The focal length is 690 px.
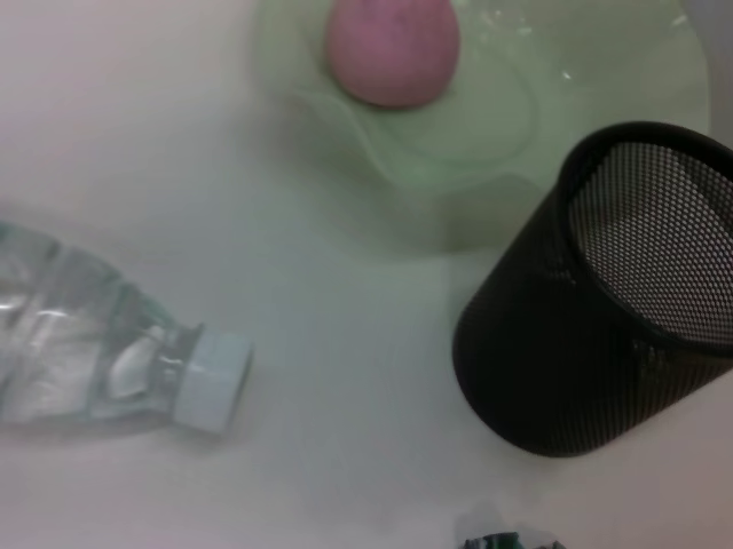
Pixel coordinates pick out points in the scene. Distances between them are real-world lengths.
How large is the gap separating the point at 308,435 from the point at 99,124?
16.6cm

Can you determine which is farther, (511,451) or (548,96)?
(548,96)

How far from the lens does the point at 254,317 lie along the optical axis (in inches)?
10.80

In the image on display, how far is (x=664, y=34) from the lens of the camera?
33.6cm

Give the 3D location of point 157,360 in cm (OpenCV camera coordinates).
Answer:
(-6.8, 2.7, 22.0)

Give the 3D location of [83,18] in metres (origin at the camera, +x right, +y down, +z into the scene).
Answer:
(-0.139, -0.123, 0.334)

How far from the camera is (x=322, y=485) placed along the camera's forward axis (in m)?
0.25

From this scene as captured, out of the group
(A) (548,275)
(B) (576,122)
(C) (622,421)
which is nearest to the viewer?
(A) (548,275)

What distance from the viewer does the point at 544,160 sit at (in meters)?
0.35

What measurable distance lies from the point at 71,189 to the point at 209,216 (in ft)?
0.18

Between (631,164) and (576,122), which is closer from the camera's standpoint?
(631,164)

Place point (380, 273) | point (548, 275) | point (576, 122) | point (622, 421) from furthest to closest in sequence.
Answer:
1. point (576, 122)
2. point (380, 273)
3. point (622, 421)
4. point (548, 275)

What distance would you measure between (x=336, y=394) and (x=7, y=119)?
18.2 centimetres

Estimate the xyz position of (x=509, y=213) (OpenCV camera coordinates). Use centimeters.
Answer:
(6.4, -3.0, 32.9)

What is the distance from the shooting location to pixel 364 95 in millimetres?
317

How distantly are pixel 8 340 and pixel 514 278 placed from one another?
15.6cm

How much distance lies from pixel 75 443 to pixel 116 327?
51mm

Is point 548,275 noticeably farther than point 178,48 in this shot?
No

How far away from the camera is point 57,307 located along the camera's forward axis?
0.691 feet

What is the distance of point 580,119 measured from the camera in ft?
1.18

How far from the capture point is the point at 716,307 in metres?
0.24

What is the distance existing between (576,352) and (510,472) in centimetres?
7.6

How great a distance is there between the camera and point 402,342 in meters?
0.28
